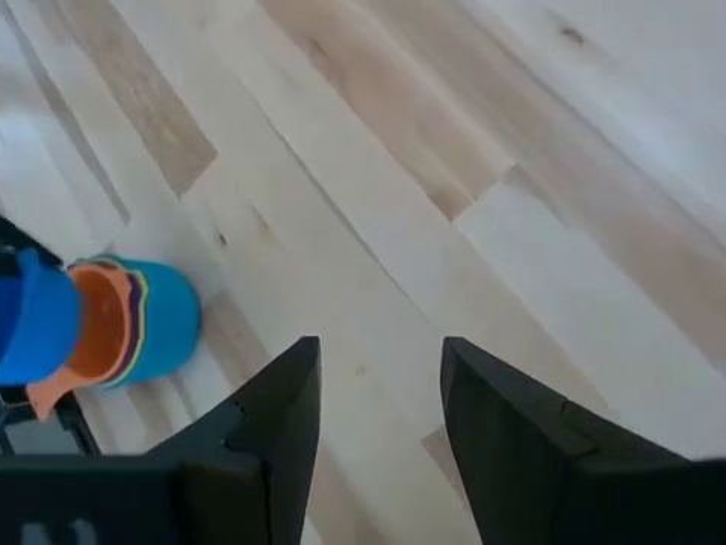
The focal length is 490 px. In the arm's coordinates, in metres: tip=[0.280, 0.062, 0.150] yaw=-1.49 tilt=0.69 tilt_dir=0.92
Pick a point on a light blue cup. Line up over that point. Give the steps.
Light blue cup: pixel (15, 332)
Going straight down, the gripper lands at: (522, 337)
Gap right in the image ~ -0.188 m
Gap up in the image ~ 0.002 m
Image right, in the arm's axes = (cos(yaw), sin(yaw)) = (cos(-1.49), sin(-1.49)) = (0.081, -0.997)
Image up, in the arm's axes = (-sin(yaw), cos(yaw)) = (0.997, 0.081)
Move = gap right * image right + gap up * image up = -0.188 * (0.081, -0.997) + 0.002 * (0.997, 0.081) = (-0.013, 0.188) m
Target = tip + move = (0.280, 0.062) + (-0.013, 0.188) = (0.267, 0.250) m
Distance to move = sqrt((-0.013)**2 + 0.188**2) = 0.188 m
Lined up already (within 0.02 m)? 0.188 >= 0.02, so no
